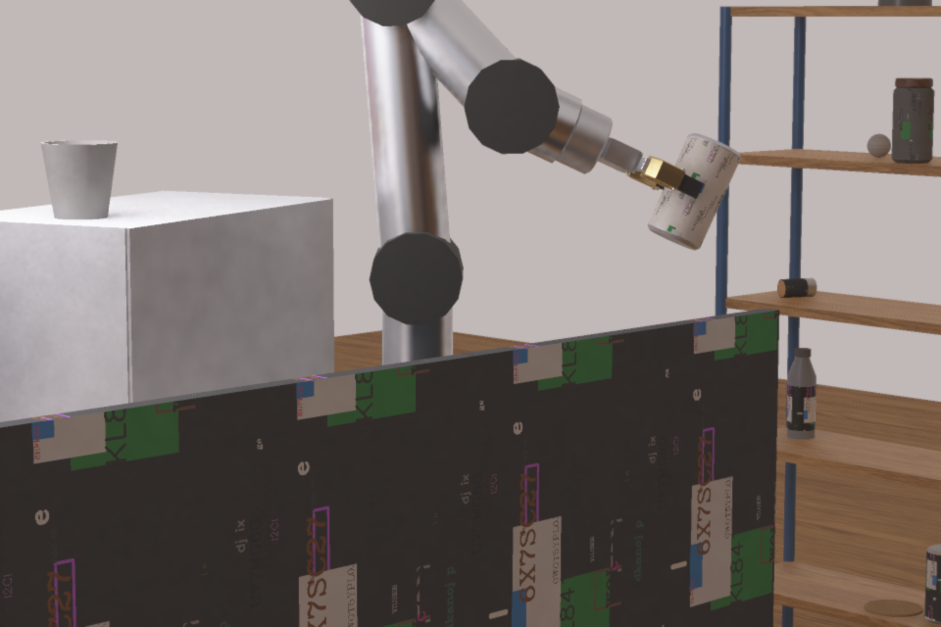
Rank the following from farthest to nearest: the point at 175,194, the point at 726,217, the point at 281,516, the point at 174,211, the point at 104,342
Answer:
the point at 726,217
the point at 175,194
the point at 174,211
the point at 104,342
the point at 281,516

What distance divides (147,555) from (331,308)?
81.5 centimetres

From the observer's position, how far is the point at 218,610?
195.3 cm

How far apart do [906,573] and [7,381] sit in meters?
3.114

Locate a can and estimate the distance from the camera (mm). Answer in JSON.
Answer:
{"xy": [688, 211], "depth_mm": 2510}

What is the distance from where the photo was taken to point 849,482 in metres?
6.045

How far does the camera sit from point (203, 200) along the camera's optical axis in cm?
263.1

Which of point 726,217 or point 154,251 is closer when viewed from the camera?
point 154,251

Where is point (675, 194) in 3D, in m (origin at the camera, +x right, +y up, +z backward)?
(0.234, 0.136, -2.516)

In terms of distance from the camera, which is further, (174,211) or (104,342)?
(174,211)

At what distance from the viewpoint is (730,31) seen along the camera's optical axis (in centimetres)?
379.6

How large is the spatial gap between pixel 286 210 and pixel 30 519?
825 millimetres

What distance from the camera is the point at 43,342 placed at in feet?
7.697

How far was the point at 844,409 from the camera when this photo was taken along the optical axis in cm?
718.0

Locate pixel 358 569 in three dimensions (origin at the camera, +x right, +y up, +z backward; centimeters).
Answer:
(-10.5, -24.0, -206.9)

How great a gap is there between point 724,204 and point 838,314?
0.299m

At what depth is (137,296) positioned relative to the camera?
230.4cm

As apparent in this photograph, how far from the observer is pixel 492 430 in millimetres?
2180
